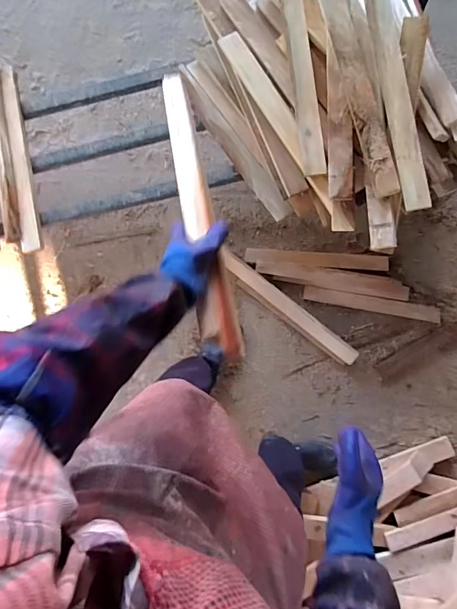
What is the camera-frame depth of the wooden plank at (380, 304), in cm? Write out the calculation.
Edges: (303, 292), (440, 316)
Real size across the line of sight ≈ 40.9 cm
Size in pixels = √((440 - 303)² + (316 - 292)²) = 139 px
Focal length ≈ 410 px
Depth = focal length × real size / size in pixels = 410 × 40.9 / 139 = 120.6 cm
